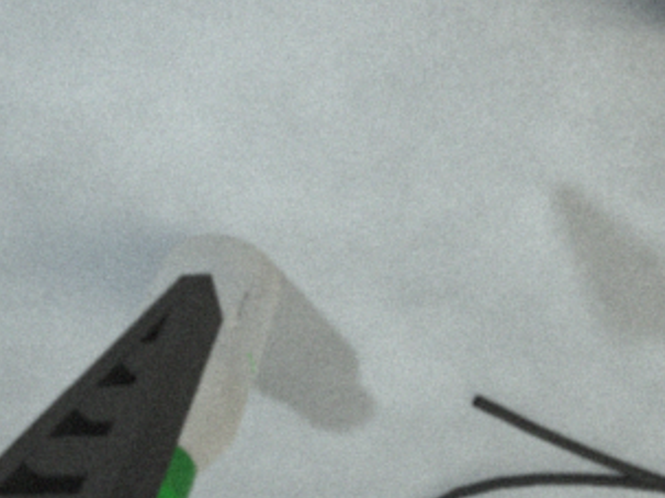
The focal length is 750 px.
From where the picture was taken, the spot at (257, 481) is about 38.7 cm away.
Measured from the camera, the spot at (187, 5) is 23.8 cm away.
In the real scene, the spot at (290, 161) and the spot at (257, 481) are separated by 18.6 cm, point to point.
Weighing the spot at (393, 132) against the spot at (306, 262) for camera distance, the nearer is the spot at (393, 132).
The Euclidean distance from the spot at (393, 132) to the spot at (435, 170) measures 2.1 cm.
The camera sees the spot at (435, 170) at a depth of 26.2 cm.
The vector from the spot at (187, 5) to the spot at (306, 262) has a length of 10.6 cm.
